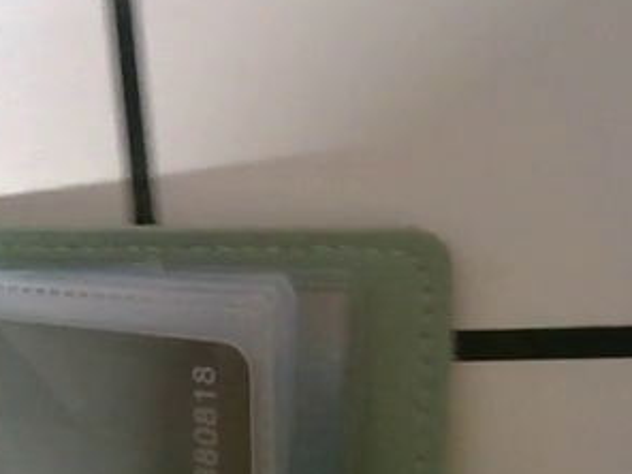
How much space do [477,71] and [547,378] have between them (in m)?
0.04

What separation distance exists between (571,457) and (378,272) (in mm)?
32

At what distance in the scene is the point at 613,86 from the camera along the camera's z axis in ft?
0.32

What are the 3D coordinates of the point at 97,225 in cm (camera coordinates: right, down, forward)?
(-2.9, -0.2, 10.9)

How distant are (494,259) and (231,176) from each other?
3.3 centimetres

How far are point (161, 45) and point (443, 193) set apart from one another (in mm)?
39

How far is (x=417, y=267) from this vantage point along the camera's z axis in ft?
0.33

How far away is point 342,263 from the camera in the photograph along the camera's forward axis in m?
0.10

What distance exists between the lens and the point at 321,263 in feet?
0.33

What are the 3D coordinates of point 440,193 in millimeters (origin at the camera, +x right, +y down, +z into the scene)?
(14, -5, 102)

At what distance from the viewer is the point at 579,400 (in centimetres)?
10.2

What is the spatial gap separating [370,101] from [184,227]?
27mm

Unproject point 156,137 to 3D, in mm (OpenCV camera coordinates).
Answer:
(-20, -13, 107)

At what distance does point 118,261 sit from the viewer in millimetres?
107

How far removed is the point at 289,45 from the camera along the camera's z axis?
10.3 cm

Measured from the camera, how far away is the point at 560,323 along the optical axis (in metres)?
0.10

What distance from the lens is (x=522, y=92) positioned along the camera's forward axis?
10.0 cm
